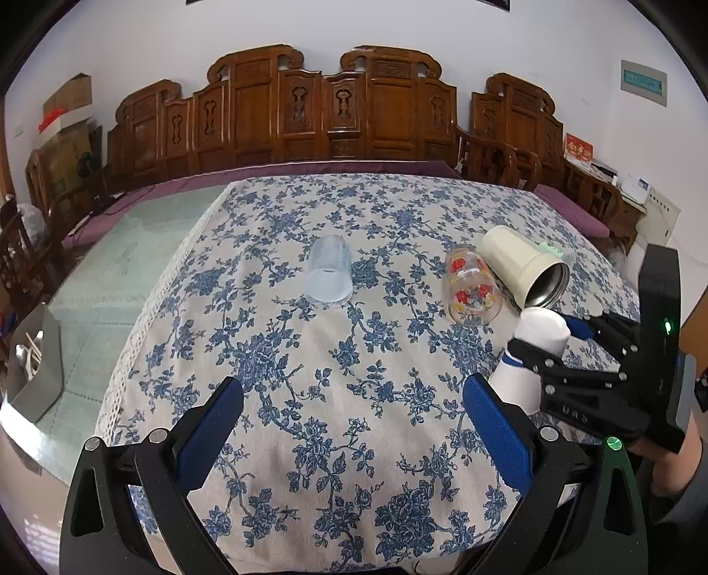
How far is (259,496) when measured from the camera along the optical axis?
0.559 ft

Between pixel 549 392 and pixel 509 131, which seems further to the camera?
pixel 509 131

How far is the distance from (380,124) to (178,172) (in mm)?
1126

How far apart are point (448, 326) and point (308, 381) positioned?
0.575ft

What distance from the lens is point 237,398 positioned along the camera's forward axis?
0.10 m

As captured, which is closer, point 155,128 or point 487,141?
point 487,141

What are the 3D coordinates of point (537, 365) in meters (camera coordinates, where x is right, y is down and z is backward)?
(0.140, 0.049, -0.168)

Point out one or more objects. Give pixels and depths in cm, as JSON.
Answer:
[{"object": "cup", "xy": [519, 385], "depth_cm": 20.1}]

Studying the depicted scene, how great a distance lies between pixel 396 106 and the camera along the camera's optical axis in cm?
110.8

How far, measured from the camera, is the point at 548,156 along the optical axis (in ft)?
3.91

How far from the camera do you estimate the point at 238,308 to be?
0.32 meters

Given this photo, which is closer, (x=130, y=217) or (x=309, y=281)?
(x=309, y=281)

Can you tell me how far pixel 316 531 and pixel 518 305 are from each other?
347 millimetres

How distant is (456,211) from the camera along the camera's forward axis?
21.91 inches

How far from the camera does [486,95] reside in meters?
1.05

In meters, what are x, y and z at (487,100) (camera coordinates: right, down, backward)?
(0.744, -1.114, -1.070)

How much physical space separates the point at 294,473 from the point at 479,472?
16.0 cm

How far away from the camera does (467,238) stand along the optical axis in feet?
1.54
